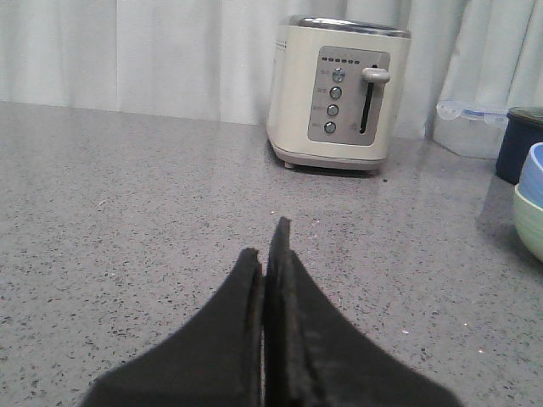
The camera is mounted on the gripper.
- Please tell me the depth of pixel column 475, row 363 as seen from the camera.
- The depth is 23.7 cm.
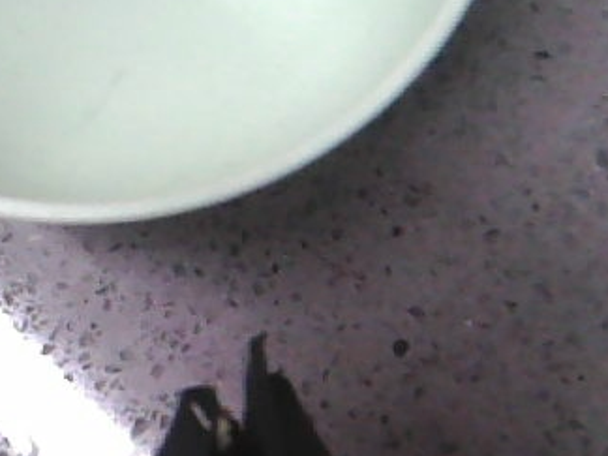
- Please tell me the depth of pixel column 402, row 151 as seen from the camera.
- The depth is 19.4 cm.
